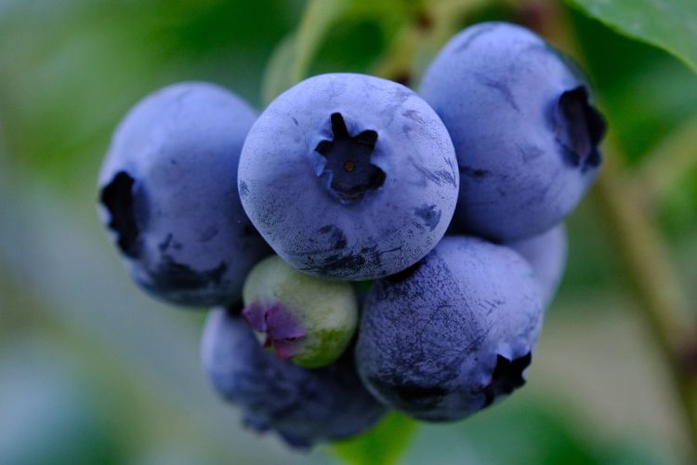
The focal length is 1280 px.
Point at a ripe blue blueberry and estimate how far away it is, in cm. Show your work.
Position in the image: (181, 194)
Edges: (174, 86), (190, 304)
Apparent span = √((190 - 174)² + (304 - 86)²) = 219 px
Physical span ≈ 1.6 cm
Distance = focal length × physical span / apparent span = 1280 × 1.6 / 219 = 9.4 cm
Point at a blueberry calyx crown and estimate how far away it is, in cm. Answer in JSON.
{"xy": [349, 162], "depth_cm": 8.3}
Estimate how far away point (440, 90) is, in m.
0.09
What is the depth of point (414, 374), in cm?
9.1
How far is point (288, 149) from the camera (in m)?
0.08
